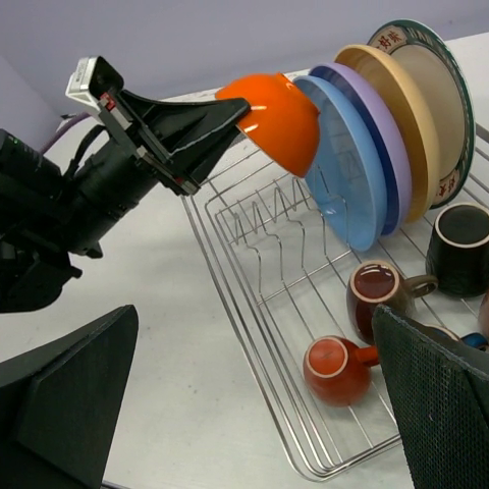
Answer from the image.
the blue plate at pixel [345, 180] axial distance ahead of gripper = 0.28 m.
the black mug at pixel [464, 255] axial distance ahead of gripper = 0.14 m.
the lavender plate at pixel [352, 86] axial distance ahead of gripper = 0.25 m.
the tan plate at pixel [393, 84] axial distance ahead of gripper = 0.26 m.
the dish rack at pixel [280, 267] axial distance ahead of gripper = 0.24 m.
the orange mug at pixel [336, 366] axial distance ahead of gripper = 0.07 m.
the black mug at pixel [464, 255] left/right of gripper = Right.
lateral correction for the orange mug at pixel [336, 366] = 0.07 m right.
